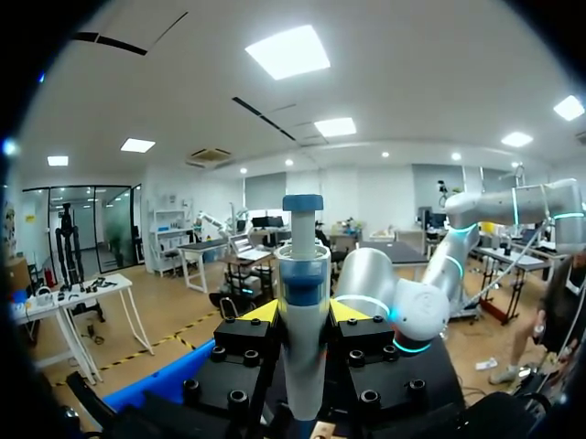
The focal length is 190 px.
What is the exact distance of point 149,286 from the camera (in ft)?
9.18

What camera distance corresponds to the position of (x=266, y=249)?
2.45m

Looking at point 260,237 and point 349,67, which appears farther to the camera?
point 260,237

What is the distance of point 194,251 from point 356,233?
3024 millimetres

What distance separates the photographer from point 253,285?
2.58 meters

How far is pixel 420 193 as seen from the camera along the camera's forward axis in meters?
4.53

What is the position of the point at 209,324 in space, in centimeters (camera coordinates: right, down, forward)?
(-109.7, 112.9, 190.8)

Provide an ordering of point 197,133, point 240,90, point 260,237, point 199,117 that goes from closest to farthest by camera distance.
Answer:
point 240,90 < point 199,117 < point 197,133 < point 260,237

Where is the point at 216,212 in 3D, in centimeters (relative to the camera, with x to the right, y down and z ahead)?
(-254.7, -47.9, 538.7)

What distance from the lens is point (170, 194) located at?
13.232ft

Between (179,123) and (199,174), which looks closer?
(179,123)

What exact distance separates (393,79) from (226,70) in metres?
1.71

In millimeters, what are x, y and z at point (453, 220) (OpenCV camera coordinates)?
(439, -23, 440)

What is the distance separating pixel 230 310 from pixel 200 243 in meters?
2.41

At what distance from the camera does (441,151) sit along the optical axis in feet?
10.51

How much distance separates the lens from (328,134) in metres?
3.10

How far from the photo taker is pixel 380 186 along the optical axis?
485.8 cm

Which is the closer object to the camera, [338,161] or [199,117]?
[199,117]

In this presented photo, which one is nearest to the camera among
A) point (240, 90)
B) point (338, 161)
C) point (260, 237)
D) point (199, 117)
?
point (240, 90)

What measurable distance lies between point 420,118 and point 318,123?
1622mm

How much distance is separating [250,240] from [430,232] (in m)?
3.58

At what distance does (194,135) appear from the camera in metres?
2.64

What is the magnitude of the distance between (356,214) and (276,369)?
4930 millimetres
